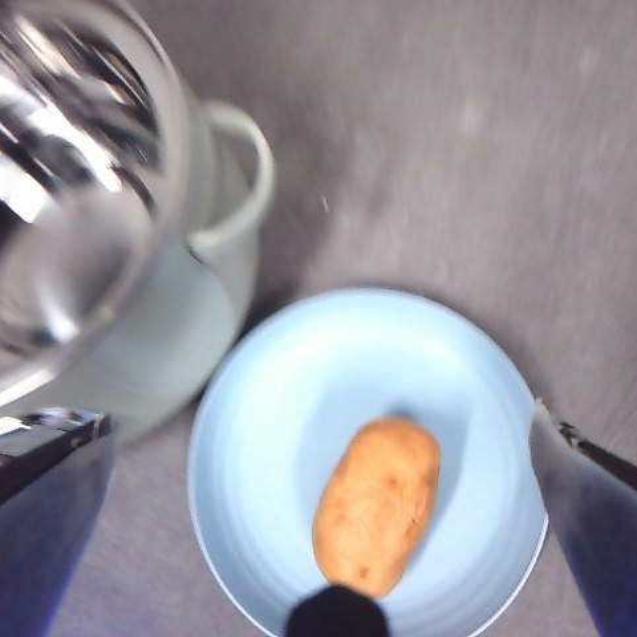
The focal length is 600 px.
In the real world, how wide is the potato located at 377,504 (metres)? 0.054
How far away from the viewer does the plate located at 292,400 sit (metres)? 0.370
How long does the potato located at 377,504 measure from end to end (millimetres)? 88
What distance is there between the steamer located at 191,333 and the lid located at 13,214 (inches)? 6.9
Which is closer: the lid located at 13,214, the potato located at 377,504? potato
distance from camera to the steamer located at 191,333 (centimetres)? 31.6
